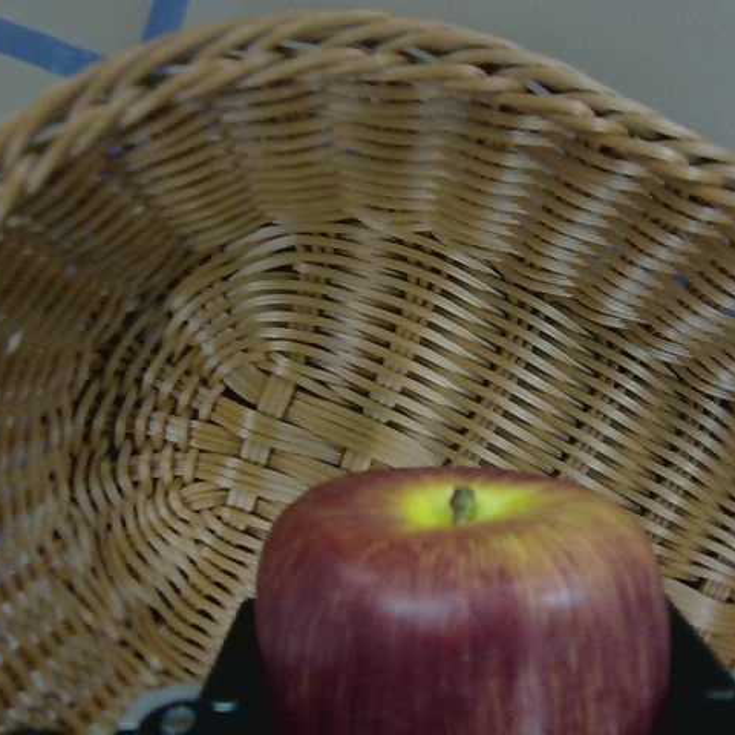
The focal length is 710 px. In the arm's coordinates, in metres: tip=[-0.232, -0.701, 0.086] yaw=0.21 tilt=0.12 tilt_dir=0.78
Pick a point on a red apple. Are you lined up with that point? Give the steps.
Red apple: pixel (447, 601)
Spot straight below the gripper: (450, 623)
Offset right in the picture ≈ -0.008 m
Offset up in the picture ≈ 0.021 m
Picture right, in the arm's axes = (cos(yaw), sin(yaw)) = (cos(0.21), sin(0.21)) = (0.978, 0.208)
Picture up, in the arm's axes = (-sin(yaw), cos(yaw)) = (-0.208, 0.978)
Move = offset right × picture right + offset up × picture up = -0.008 × (0.978, 0.208) + 0.021 × (-0.208, 0.978) = (-0.012, 0.019) m
Target = tip + move = (-0.232, -0.701) + (-0.012, 0.019) = (-0.244, -0.682) m
Distance to move = √((-0.012)² + 0.019²) = 0.022 m
Lined up (within 0.02 m)? 0.022 ≥ 0.02, so no
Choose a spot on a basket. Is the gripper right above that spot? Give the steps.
Basket: pixel (280, 253)
Spot straight below the gripper: (450, 623)
Offset right in the picture ≈ -0.040 m
Offset up in the picture ≈ 0.091 m
Picture right, in the arm's axes = (cos(yaw), sin(yaw)) = (cos(0.21), sin(0.21)) = (0.978, 0.208)
Picture up, in the arm's axes = (-sin(yaw), cos(yaw)) = (-0.208, 0.978)
Move = offset right × picture right + offset up × picture up = -0.040 × (0.978, 0.208) + 0.091 × (-0.208, 0.978) = (-0.058, 0.081) m
Target = tip + move = (-0.232, -0.701) + (-0.058, 0.081) = (-0.290, -0.620) m
Distance to move = √((-0.058)² + 0.081²) = 0.100 m
Lined up (within 0.02 m)? 0.100 ≥ 0.02, so no
